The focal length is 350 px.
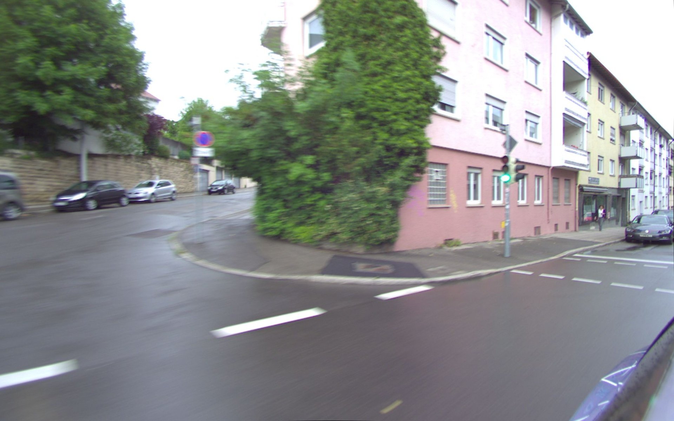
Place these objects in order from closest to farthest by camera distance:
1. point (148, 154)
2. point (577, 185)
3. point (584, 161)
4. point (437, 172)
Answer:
point (437, 172) < point (584, 161) < point (577, 185) < point (148, 154)

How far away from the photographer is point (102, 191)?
1769 centimetres

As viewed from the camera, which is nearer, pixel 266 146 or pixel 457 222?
pixel 266 146

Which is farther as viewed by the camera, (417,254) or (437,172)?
(437,172)

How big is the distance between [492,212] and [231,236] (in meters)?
10.8

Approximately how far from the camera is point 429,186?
11.8 meters

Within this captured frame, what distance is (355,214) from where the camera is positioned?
30.7 ft

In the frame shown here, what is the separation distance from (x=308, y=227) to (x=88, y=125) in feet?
76.6

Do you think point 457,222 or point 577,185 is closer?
point 457,222

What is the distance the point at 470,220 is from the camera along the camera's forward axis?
13680 millimetres

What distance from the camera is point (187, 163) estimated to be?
37.1 m

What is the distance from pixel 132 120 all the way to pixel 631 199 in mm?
44139

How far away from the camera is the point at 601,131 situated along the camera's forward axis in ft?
85.4

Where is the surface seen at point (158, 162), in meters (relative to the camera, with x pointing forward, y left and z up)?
(31.55, 15.72, 3.80)

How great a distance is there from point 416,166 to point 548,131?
487 inches

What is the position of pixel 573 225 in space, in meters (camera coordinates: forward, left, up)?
(22.24, -15.38, -1.15)

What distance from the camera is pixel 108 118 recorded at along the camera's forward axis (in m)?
21.3

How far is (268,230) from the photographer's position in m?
10.2

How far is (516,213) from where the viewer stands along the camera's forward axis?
16.5m

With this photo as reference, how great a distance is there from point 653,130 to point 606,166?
2327cm

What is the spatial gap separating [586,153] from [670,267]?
14.7m

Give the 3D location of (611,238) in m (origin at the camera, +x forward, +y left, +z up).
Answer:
(17.43, -13.95, -1.55)

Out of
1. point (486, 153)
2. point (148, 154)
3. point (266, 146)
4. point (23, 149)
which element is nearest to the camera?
point (266, 146)
